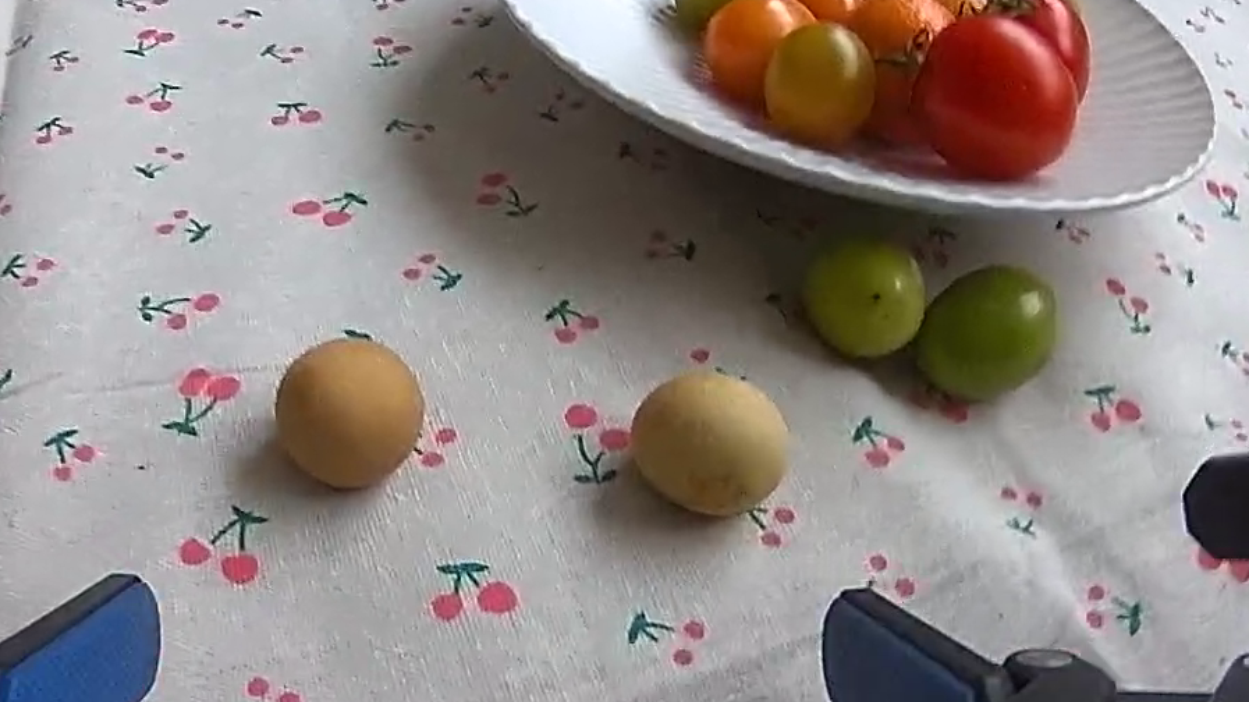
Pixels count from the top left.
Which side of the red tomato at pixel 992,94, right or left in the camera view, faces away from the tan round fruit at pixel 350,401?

Right.

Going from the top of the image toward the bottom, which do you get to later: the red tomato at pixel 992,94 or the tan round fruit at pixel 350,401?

The tan round fruit.

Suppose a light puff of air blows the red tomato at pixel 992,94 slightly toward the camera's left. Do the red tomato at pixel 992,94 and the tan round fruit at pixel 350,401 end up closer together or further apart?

Closer together.

